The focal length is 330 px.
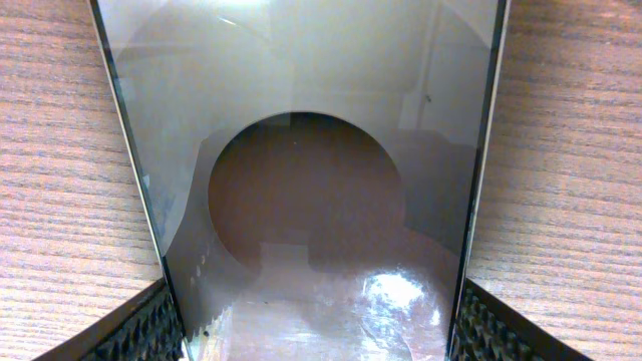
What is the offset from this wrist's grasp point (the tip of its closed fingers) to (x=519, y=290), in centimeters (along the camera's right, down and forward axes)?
(5.9, -0.1, 0.0)

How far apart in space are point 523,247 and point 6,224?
0.142m

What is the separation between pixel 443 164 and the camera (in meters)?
0.070

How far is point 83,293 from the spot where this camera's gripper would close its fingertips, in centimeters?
7.1

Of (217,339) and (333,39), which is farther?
(217,339)

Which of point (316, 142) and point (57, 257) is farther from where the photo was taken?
point (57, 257)

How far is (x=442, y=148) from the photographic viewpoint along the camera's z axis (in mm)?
69

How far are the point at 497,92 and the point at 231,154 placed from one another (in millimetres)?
61

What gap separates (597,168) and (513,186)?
2.1cm

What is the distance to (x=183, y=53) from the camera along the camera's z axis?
0.062m

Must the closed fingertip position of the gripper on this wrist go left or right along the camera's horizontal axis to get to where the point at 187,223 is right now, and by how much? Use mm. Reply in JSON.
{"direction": "left", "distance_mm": 31}

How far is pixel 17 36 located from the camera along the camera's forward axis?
7.0cm

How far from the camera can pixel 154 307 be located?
2.90 inches

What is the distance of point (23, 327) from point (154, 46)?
10.4cm

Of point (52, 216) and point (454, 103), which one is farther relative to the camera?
point (52, 216)

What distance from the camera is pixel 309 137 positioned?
0.224 feet

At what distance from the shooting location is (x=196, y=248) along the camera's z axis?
0.079 metres

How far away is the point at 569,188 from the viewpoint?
0.083 meters

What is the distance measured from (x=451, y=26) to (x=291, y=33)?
0.096ft

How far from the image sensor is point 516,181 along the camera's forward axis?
8.2cm

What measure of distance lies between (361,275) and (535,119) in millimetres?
56

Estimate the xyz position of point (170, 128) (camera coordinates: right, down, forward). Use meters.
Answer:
(-0.032, -0.011, 0.068)

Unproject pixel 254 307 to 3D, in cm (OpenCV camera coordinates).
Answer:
(-1.8, 3.3, 8.6)

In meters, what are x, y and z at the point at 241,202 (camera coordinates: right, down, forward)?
(-0.019, 0.005, 0.074)
